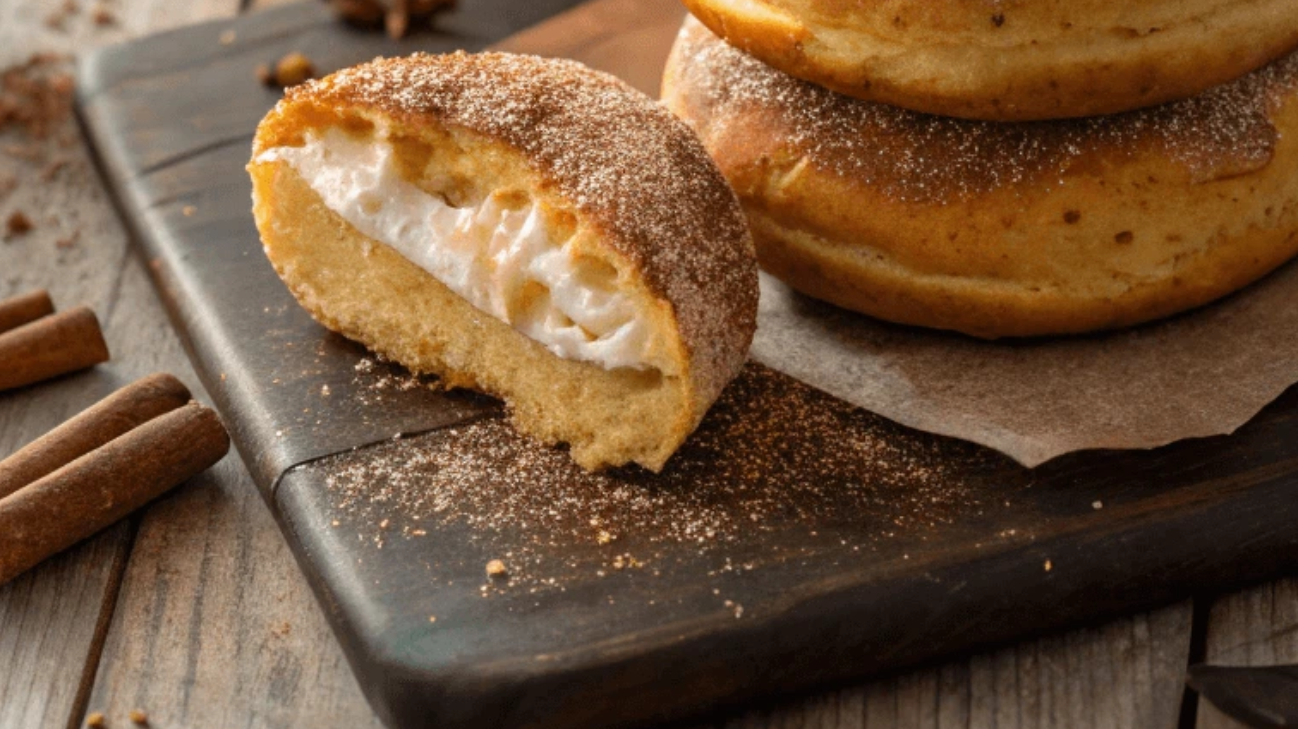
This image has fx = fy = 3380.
- Give me the depth of the bagel half.
- Its depth is about 16.5 in.
- How far is the cinnamon stick @ (30, 467) to the bagel half @ (515, 239)?
- Somewhere around 2.6 in.
